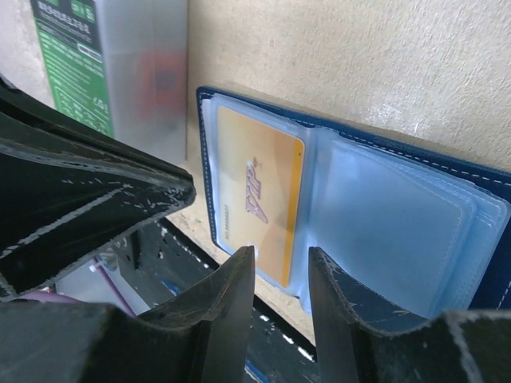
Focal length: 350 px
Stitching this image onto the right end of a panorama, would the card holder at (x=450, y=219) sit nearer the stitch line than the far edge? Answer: no
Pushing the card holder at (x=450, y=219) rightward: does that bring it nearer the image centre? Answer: no
